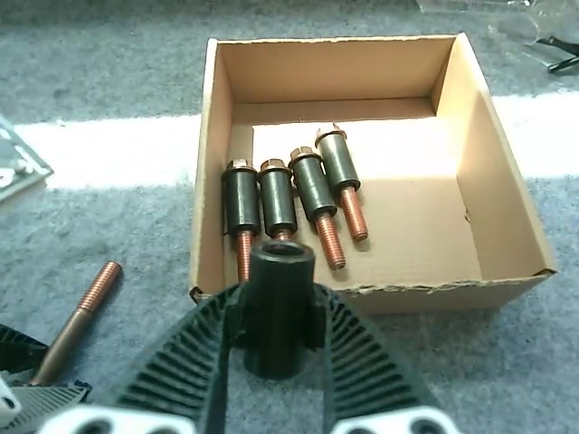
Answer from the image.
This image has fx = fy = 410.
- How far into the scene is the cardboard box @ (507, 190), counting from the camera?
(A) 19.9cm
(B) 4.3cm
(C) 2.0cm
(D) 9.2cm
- (A) 19.9cm
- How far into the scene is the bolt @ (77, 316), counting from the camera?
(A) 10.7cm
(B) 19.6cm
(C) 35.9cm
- (B) 19.6cm
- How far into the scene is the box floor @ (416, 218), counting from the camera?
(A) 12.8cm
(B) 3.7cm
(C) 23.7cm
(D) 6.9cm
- (C) 23.7cm
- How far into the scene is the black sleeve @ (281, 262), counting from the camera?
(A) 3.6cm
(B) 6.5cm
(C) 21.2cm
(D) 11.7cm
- (D) 11.7cm
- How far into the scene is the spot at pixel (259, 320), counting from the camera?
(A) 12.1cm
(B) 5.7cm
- (A) 12.1cm
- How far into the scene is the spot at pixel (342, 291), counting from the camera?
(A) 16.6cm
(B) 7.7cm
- (A) 16.6cm
